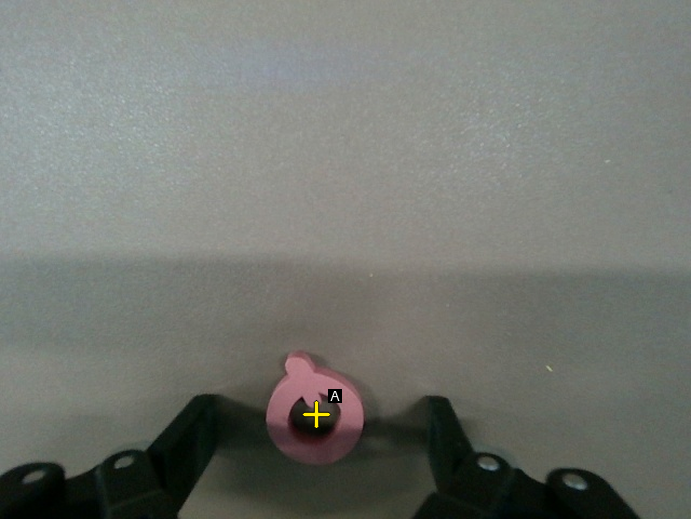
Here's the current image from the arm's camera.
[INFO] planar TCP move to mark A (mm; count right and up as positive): (-1, +11)
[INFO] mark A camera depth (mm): 146
